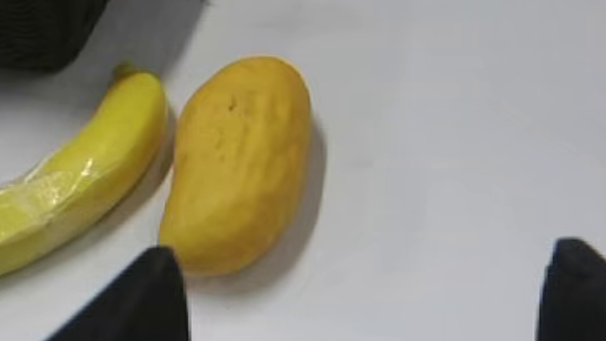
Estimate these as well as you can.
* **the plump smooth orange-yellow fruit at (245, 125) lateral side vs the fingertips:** left
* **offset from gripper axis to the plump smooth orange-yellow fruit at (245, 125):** left 51 mm / down 71 mm
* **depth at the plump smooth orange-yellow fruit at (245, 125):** 364 mm
